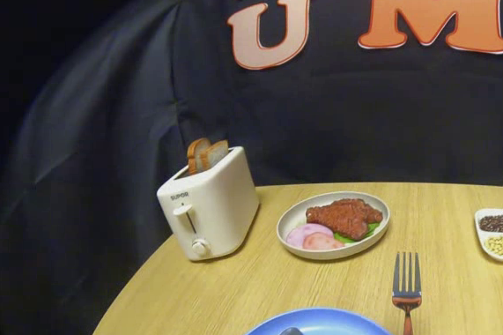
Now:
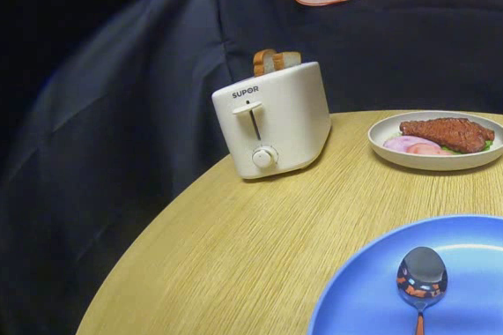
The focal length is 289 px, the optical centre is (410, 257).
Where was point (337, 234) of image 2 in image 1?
[247, 314]
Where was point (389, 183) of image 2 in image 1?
[287, 271]
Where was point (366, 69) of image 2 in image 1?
[293, 140]
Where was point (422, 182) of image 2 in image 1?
[311, 269]
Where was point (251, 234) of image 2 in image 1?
[195, 310]
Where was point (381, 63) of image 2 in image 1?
[305, 135]
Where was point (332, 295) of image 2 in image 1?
out of view
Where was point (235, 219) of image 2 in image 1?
[184, 295]
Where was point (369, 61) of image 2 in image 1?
[295, 133]
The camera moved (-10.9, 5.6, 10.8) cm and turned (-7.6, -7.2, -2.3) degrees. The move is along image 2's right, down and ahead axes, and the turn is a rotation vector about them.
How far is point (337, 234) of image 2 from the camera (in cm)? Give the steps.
In image 1: (247, 314)
Lens distortion: too large to triangulate
Depth by eye ≈ 25.6 cm
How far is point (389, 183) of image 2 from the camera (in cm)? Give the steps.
In image 1: (287, 271)
Lens distortion: too large to triangulate
Depth by eye ≈ 31.8 cm
